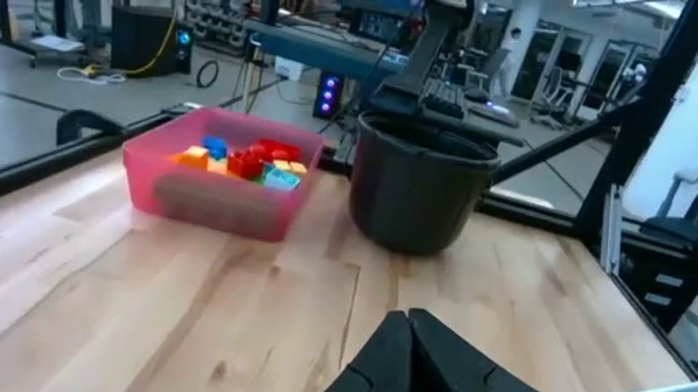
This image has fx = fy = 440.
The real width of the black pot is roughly 5.7in.
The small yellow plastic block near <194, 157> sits 19.5in from the camera.
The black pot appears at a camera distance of 18.4in.
